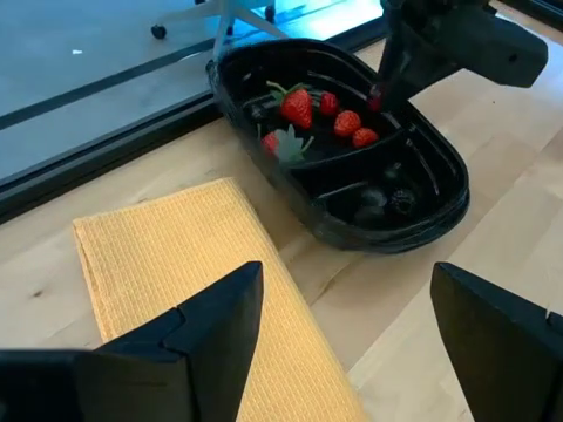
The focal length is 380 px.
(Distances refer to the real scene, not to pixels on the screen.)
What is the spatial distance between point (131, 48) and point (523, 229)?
6.680 feet

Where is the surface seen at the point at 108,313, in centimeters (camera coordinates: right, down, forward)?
(-9.6, 5.7, 21.8)

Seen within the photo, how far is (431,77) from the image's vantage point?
292 mm

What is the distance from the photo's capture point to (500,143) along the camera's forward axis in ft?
1.269

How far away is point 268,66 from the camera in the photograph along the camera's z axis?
359 millimetres

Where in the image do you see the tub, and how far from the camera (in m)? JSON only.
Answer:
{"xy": [402, 229], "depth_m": 0.246}

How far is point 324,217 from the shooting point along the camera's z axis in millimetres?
245

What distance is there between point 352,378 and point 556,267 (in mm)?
204

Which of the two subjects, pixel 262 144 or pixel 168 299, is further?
pixel 262 144

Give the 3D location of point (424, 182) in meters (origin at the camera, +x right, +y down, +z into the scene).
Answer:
(0.119, -0.024, 0.308)

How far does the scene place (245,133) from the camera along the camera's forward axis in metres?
0.290

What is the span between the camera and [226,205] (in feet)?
0.923

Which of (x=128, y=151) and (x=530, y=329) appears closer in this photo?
(x=530, y=329)

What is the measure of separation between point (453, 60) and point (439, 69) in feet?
0.152

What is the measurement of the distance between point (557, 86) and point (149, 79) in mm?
1691

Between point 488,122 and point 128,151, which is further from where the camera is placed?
point 488,122

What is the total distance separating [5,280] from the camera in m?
0.234

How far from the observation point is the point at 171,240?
0.831 feet

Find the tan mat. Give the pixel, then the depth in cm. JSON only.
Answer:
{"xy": [167, 264], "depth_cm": 23.9}
